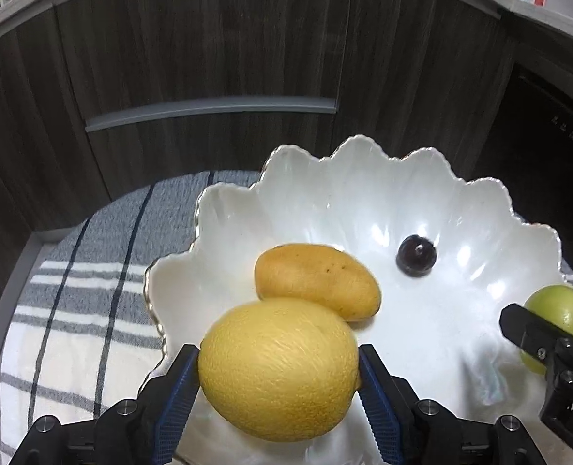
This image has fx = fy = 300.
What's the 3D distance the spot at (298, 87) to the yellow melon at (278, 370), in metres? 0.610
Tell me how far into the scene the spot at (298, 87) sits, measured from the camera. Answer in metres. 0.579
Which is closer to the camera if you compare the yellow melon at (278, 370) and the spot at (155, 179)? yellow melon at (278, 370)
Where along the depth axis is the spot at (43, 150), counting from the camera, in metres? 0.567
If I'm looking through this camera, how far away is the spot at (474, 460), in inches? 1.9
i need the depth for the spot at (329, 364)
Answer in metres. 0.085
